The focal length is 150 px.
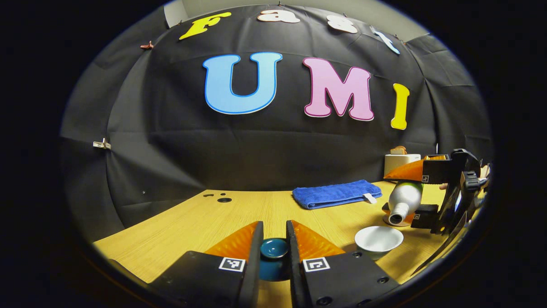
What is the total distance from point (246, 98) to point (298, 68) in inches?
10.57

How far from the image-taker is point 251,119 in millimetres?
554

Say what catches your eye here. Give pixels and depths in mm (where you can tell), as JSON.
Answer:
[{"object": "white box", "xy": [400, 161]}, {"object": "folded blue towel", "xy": [335, 193], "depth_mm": 485}, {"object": "silver bottle", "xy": [403, 200]}, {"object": "wooden table", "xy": [175, 234], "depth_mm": 212}, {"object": "white cup", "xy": [378, 240], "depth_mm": 136}, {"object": "dark blue lid", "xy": [274, 249], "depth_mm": 96}]

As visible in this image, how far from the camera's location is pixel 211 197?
1.725 feet

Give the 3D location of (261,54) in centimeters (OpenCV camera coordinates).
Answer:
(-5.3, -48.3, 48.2)

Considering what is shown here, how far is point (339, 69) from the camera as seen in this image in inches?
20.29

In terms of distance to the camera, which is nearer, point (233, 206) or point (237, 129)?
point (233, 206)

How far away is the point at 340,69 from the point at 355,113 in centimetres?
25.0

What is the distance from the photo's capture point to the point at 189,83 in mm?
481

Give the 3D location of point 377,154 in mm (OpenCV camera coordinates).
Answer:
(553, 2, 633)

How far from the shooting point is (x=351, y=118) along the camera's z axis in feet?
1.900

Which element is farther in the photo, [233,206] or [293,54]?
[293,54]

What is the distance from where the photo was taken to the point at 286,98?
1.780 feet

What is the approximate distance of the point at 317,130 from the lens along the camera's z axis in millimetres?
585

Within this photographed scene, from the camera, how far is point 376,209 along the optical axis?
0.333 m

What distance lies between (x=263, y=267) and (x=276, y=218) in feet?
0.981

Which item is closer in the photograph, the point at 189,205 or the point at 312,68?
the point at 189,205

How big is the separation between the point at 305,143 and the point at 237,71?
452 mm
